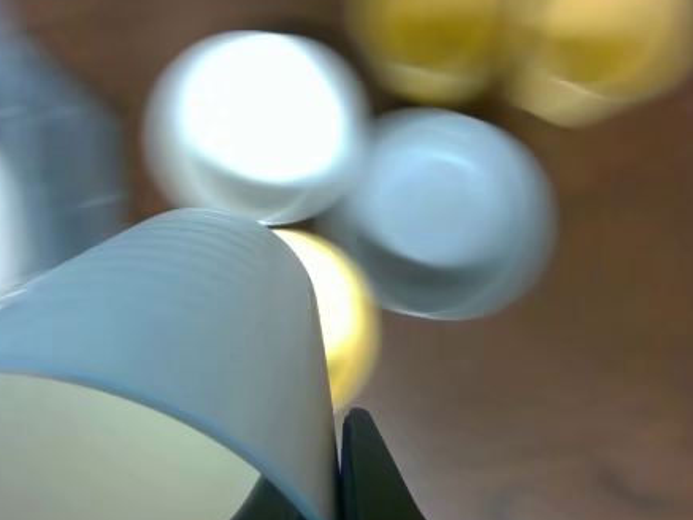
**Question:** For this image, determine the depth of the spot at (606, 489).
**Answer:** 0.329m

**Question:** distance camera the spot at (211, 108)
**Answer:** 0.345m

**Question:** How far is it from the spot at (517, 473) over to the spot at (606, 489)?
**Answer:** 0.055m

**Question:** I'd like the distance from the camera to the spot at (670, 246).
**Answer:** 0.329m

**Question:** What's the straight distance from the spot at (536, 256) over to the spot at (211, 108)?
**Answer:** 0.236m

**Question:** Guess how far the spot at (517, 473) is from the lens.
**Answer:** 0.335m

